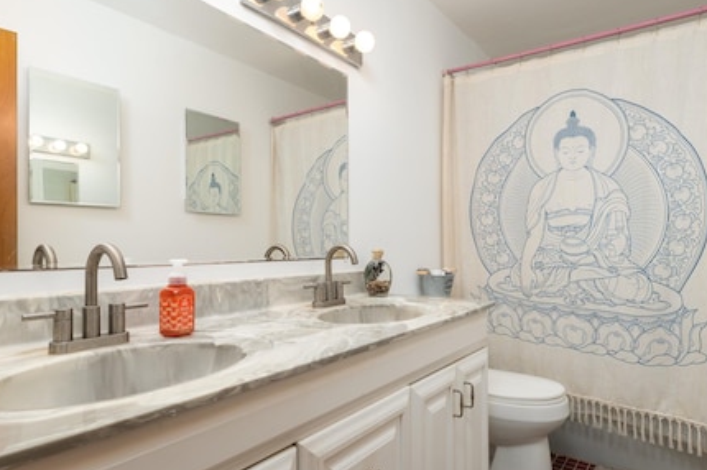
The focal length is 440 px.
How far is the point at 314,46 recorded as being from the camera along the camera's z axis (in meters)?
1.70

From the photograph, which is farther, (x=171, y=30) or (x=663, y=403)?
(x=663, y=403)

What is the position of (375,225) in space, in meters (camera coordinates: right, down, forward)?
(0.10, -0.04, 1.94)

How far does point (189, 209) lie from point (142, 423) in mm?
825

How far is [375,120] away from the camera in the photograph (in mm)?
1978

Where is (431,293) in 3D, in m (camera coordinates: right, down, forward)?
(0.37, 0.28, 2.07)

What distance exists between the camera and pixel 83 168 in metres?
1.10

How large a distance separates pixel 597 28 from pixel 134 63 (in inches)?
103

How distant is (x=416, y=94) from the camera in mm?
2256

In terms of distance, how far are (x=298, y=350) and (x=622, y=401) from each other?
1641mm

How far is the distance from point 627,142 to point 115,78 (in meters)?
1.90

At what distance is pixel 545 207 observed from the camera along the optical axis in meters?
2.03

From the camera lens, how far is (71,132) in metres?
1.09

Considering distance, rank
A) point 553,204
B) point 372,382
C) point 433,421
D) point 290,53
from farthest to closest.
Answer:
point 553,204
point 290,53
point 433,421
point 372,382

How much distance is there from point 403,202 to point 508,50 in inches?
61.3

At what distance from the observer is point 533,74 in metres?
2.11

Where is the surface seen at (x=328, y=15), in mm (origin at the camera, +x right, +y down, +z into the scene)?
(-94, -859, 1768)

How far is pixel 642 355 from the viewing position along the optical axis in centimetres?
178

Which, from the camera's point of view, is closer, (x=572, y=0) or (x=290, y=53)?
(x=290, y=53)

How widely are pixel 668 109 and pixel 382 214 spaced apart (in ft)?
4.14

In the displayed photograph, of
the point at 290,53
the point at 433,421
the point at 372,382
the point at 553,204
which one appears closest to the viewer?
the point at 372,382

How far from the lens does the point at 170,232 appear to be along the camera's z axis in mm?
1256

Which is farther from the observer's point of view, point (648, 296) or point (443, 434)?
point (648, 296)
